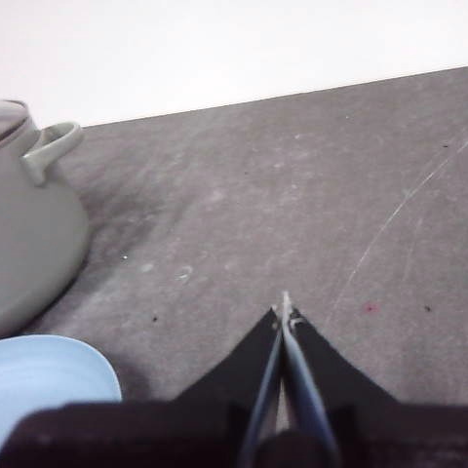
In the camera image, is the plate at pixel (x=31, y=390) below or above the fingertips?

Below.

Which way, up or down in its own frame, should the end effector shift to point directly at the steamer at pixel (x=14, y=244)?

Down.

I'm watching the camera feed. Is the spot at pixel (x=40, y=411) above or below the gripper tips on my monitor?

Below.

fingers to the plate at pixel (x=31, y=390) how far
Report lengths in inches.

9.1 inches.

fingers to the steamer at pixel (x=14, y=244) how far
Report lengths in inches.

10.2 inches.

